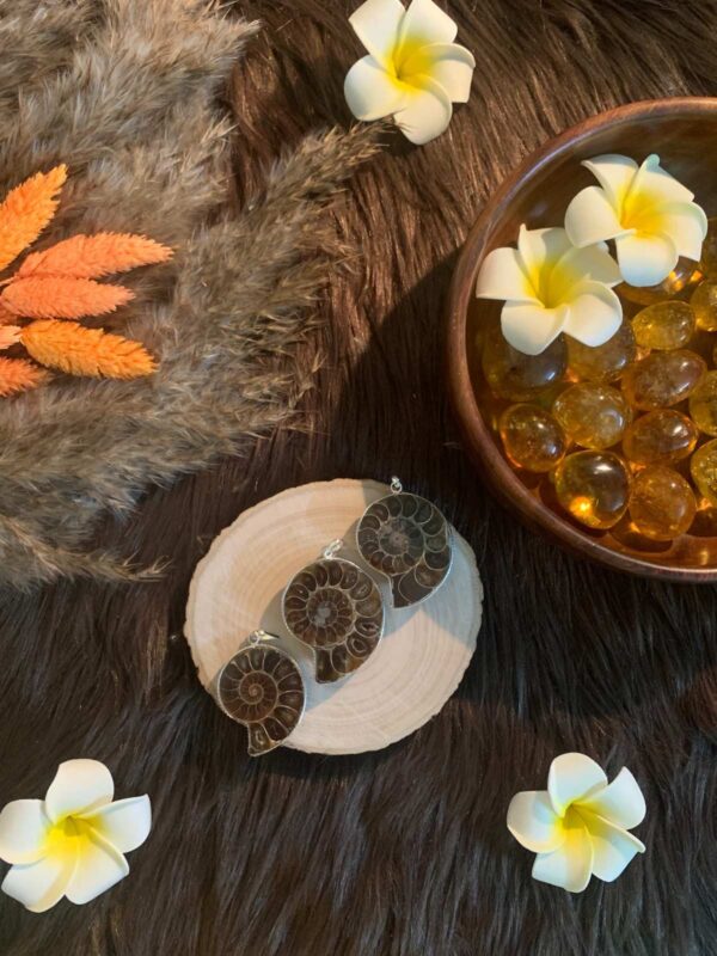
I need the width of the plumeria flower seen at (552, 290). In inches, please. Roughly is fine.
Roughly 2 inches.
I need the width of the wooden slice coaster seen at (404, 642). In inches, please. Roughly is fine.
Roughly 4 inches.
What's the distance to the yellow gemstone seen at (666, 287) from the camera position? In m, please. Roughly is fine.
I'd estimate 0.38 meters.
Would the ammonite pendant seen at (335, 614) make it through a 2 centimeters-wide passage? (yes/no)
No.
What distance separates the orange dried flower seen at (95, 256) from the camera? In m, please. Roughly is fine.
It's about 0.37 meters away.
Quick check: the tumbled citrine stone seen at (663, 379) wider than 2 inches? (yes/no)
No.
